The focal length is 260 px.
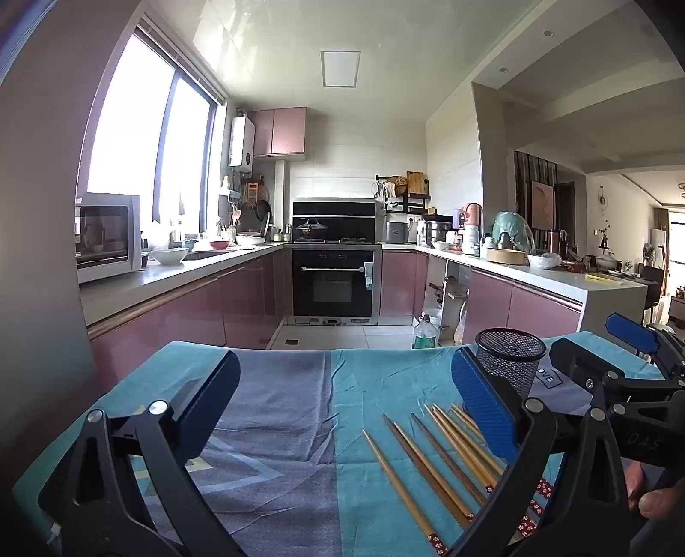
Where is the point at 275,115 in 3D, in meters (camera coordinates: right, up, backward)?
(-0.746, 1.731, -2.395)

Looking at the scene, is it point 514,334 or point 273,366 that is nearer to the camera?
point 514,334

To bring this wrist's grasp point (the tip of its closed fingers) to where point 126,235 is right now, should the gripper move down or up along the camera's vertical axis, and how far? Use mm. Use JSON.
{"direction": "up", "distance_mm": 159}

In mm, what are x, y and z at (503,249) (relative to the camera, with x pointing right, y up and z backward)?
(792, 134, -1140)

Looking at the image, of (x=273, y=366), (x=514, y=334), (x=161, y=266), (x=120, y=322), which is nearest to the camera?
(x=514, y=334)

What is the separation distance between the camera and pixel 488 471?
0.17 m

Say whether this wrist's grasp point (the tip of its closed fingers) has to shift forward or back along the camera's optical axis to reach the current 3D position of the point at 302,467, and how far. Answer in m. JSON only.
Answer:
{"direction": "forward", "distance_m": 0.059}

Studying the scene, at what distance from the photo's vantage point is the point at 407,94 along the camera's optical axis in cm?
203.7

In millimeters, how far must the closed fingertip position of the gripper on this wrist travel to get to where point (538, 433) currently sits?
99

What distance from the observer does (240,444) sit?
0.684ft

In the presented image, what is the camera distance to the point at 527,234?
1459 mm

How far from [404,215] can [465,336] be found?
1786mm

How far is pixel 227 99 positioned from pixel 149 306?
7.602ft

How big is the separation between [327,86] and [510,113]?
199.7 cm

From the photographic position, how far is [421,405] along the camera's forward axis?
28.6cm

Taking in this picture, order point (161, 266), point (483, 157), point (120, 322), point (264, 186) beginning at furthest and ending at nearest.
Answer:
point (264, 186)
point (483, 157)
point (161, 266)
point (120, 322)

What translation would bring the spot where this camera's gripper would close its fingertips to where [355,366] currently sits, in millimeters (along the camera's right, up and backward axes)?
(16, -99, -247)

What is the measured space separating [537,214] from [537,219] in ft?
0.26

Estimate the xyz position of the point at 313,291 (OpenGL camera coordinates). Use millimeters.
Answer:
(-294, -141, -2452)

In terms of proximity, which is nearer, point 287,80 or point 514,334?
point 514,334

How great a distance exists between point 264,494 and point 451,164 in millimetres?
2577

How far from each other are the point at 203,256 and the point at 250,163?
1.45 m

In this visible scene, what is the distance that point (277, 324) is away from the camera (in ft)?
7.28

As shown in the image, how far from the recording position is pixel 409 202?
9.304 feet

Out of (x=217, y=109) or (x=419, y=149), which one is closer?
(x=217, y=109)

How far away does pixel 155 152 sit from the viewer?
4.048 ft

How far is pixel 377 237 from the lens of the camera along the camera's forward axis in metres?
2.80
